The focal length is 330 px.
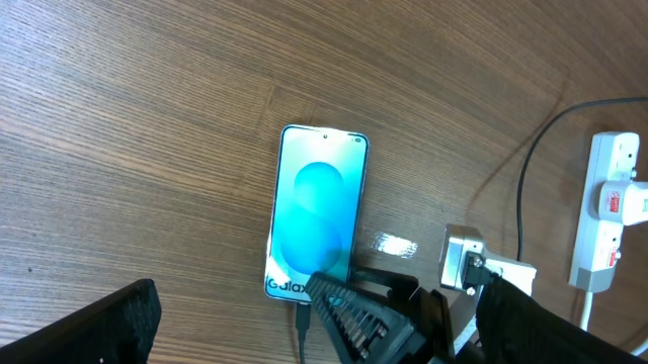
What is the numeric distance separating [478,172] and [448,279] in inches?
6.73

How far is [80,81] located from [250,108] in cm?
11.3

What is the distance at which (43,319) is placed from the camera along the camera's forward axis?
0.759 ft

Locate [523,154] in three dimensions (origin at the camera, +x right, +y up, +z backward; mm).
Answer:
(225, 33, -368)

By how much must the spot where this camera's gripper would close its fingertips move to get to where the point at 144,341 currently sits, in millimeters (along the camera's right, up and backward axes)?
(-47, -9, 9)

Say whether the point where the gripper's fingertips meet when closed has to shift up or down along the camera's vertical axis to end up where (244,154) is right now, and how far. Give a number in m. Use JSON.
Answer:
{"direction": "up", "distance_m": 0.057}

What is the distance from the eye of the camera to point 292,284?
276 millimetres

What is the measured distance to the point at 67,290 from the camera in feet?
0.766

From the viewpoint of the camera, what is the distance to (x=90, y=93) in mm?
220

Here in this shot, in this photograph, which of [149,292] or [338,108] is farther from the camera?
[338,108]

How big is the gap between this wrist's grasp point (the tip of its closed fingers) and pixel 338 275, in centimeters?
18.4

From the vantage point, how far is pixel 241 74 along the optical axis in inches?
9.88

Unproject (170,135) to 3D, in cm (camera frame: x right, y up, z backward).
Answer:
(-11.3, 3.5, -24.1)

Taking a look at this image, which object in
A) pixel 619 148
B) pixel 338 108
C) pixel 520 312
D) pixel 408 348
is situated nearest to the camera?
pixel 520 312

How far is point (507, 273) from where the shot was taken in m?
0.206

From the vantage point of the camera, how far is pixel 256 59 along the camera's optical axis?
25.3 centimetres

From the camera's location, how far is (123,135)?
0.230 meters

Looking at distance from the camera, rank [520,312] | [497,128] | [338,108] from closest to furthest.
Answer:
[520,312] < [338,108] < [497,128]

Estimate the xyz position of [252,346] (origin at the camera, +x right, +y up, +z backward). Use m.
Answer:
(-0.064, -0.146, -0.290)

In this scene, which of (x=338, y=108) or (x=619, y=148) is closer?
(x=338, y=108)

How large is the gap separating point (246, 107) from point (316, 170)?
0.073 metres

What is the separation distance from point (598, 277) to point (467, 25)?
1.192 ft

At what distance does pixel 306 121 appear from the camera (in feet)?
0.901

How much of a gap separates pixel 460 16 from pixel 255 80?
0.676 ft

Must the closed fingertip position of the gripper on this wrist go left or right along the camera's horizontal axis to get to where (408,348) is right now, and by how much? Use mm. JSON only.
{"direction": "right", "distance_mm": 53}

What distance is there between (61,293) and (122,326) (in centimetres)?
21.5

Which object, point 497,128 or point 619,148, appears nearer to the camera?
point 497,128
